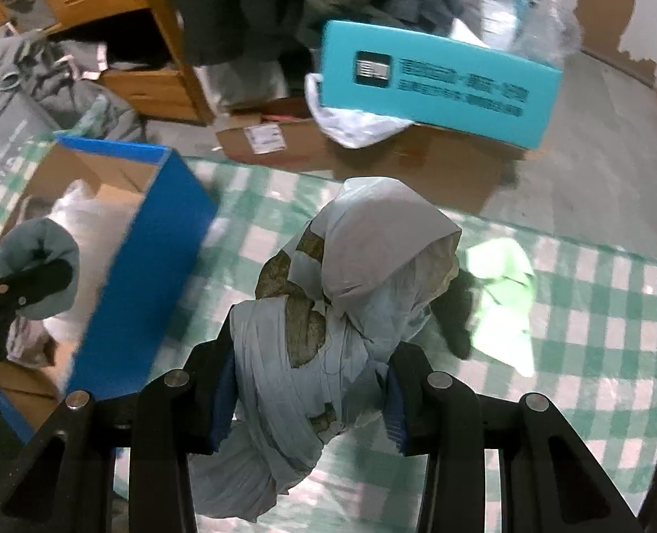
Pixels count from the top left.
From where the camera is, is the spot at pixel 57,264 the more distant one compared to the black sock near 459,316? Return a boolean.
False
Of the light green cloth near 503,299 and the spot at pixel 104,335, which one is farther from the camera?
The light green cloth near 503,299
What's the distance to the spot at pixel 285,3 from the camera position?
About 0.417 meters
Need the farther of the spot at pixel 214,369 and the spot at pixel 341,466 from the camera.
The spot at pixel 341,466
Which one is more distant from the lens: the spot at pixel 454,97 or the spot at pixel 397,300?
The spot at pixel 454,97
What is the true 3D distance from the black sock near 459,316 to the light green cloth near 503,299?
About 0.054 meters
